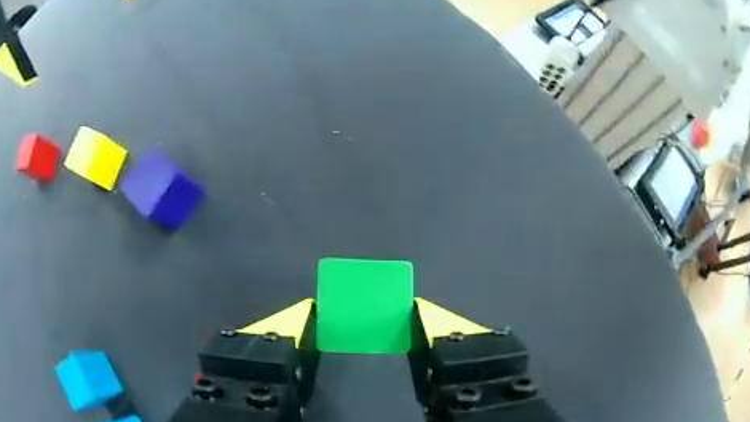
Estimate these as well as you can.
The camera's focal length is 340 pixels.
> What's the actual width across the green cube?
3.1 centimetres
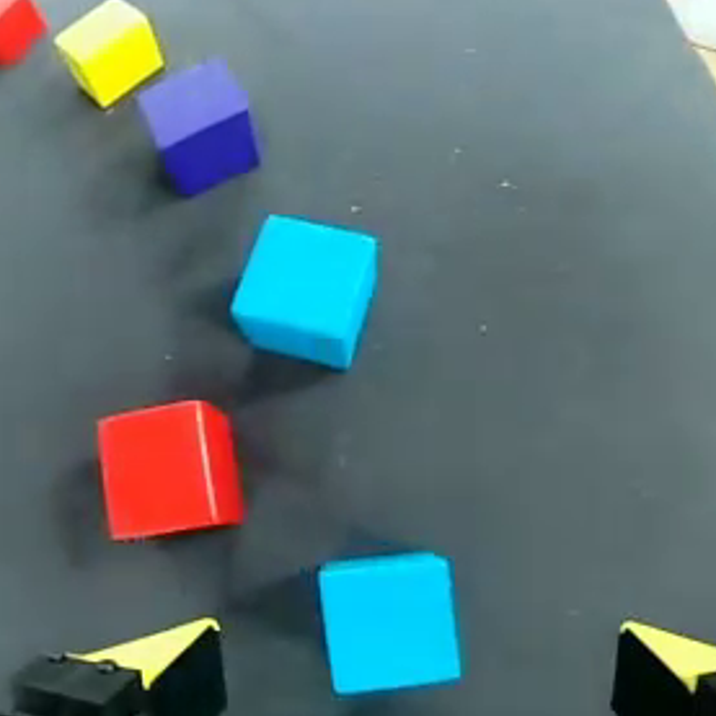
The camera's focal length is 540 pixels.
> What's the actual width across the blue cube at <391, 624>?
3.2 centimetres
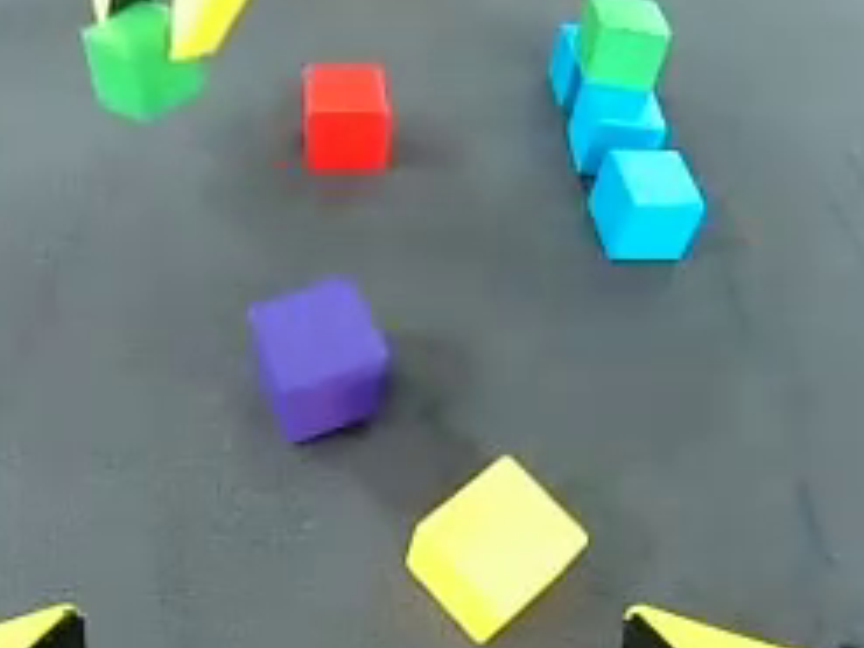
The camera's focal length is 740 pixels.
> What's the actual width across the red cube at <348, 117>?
3.1 centimetres
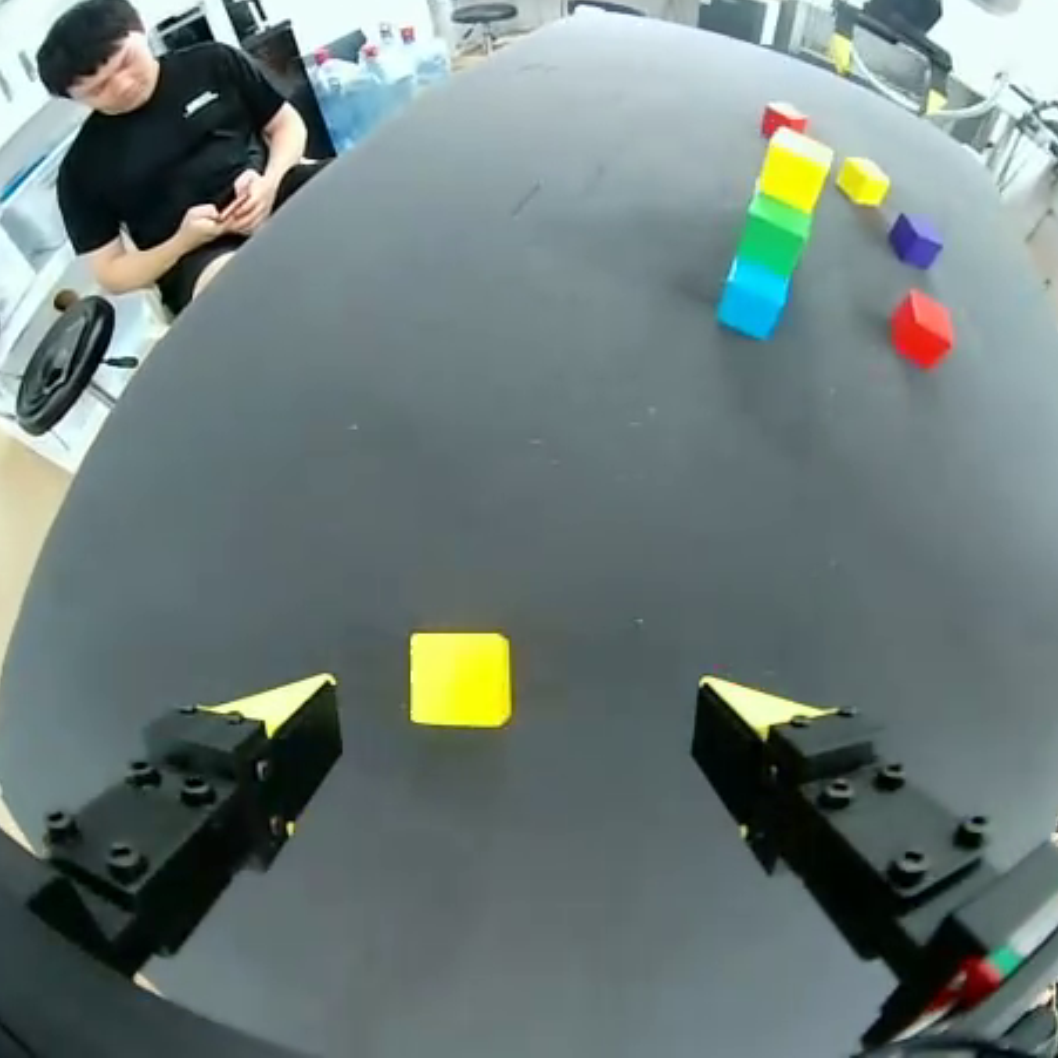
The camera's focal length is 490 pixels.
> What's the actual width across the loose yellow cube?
3.3 centimetres
